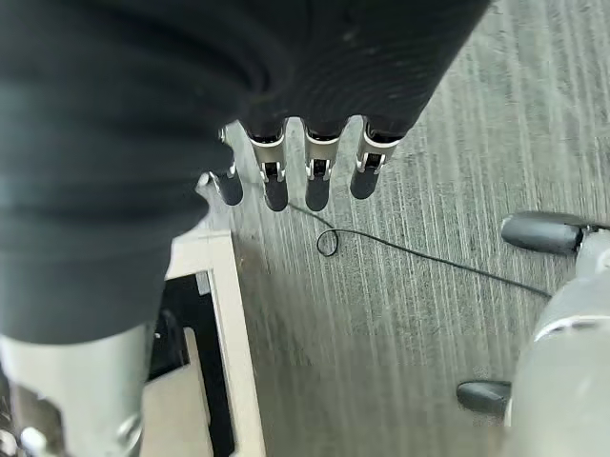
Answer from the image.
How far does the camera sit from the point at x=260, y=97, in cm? 6.1
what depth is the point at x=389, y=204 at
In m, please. 0.674
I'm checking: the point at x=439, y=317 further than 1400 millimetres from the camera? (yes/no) No
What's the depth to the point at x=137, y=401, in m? 0.073
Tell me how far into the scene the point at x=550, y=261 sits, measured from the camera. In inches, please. 21.0
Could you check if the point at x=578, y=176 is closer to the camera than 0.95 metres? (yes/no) Yes
